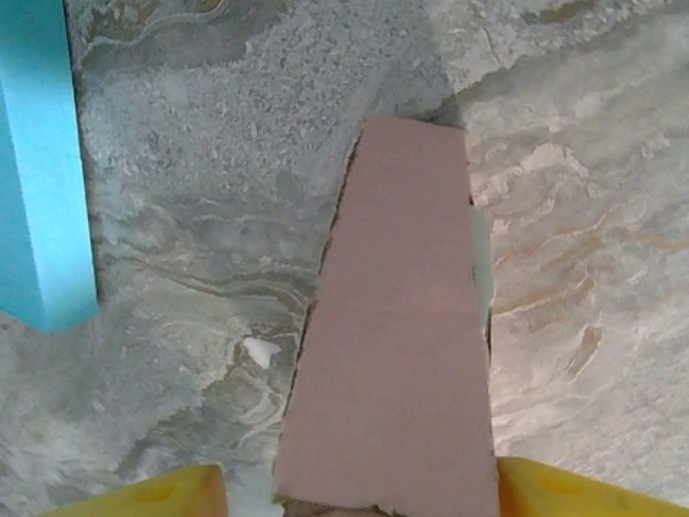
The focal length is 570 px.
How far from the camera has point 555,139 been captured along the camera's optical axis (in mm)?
163

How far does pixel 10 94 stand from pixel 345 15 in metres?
0.131

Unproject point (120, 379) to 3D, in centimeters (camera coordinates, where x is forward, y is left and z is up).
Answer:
(35.2, 14.0, -7.6)

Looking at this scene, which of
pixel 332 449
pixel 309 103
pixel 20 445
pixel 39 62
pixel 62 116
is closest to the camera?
pixel 332 449

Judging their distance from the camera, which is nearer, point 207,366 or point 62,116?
point 62,116

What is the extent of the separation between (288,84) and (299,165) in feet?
0.096

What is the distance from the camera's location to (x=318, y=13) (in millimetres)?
174

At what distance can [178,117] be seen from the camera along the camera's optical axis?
219mm

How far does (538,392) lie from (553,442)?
0.028m

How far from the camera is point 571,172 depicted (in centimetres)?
16.7

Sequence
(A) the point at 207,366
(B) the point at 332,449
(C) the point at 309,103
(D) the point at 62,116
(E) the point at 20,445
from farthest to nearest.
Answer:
(E) the point at 20,445, (A) the point at 207,366, (D) the point at 62,116, (C) the point at 309,103, (B) the point at 332,449

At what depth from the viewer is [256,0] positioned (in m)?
0.180

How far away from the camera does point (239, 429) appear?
0.325 m

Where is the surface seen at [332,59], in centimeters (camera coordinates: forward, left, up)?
(18.0, 0.4, 6.3)

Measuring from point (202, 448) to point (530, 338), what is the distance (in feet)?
0.783

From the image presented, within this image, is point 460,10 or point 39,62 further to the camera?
point 39,62

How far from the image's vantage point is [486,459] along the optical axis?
7.7 centimetres

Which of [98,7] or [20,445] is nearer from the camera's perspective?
[98,7]

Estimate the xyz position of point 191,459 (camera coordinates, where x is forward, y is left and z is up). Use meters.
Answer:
(0.373, 0.102, -0.135)

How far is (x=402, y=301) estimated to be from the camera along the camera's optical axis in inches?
3.99

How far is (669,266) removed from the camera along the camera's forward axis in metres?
0.169

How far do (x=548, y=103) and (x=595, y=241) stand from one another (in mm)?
47
